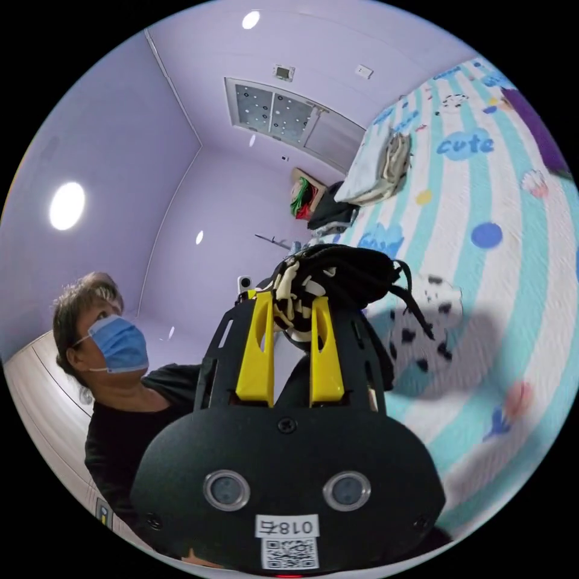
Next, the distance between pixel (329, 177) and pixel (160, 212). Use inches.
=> Around 103 in.
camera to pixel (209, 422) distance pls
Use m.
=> Around 0.04 m.
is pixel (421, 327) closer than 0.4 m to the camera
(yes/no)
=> Yes.
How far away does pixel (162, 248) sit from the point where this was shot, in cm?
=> Around 235 cm.
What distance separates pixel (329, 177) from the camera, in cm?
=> Around 198 cm.
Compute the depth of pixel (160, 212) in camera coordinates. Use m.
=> Around 2.06 m.
